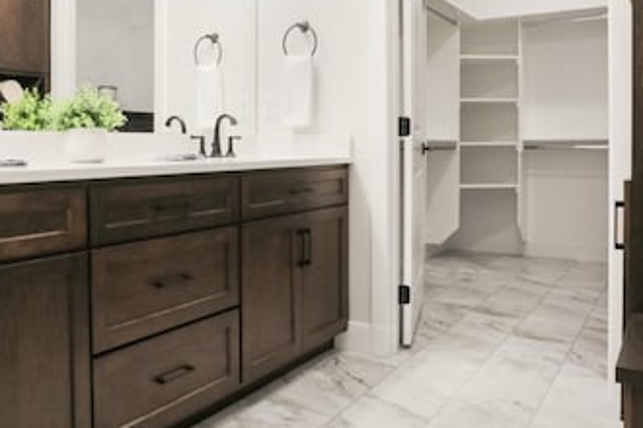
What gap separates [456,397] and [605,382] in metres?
0.66

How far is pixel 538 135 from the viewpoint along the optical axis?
5241 mm

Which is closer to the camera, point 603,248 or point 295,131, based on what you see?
point 295,131

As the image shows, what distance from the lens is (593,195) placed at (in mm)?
5125

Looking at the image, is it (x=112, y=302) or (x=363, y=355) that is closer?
(x=112, y=302)

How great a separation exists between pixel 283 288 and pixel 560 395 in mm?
1151

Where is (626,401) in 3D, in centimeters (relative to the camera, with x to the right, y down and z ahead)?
(79, 48, 174)

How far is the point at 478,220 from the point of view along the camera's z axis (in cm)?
558

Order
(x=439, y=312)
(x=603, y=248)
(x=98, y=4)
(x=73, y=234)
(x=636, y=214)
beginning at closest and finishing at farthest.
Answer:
(x=636, y=214), (x=73, y=234), (x=98, y=4), (x=439, y=312), (x=603, y=248)

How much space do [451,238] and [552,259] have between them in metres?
0.84

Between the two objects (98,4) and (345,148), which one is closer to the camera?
(98,4)

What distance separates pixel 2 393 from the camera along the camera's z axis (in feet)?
4.75

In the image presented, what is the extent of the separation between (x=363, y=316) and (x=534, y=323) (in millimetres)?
1084

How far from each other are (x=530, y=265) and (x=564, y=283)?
59 centimetres

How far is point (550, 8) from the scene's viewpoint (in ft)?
15.5

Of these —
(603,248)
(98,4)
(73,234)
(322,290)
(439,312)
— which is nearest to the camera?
(73,234)

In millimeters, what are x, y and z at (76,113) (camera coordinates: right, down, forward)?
(-877, -360, 2100)

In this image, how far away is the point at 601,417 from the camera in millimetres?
2384

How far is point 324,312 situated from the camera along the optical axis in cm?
280

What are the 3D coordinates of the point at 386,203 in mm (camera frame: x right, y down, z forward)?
(295, -61, 2888)

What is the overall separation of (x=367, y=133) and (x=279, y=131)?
1.58 feet

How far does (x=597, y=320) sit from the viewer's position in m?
3.60

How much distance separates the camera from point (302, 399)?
2.45 m
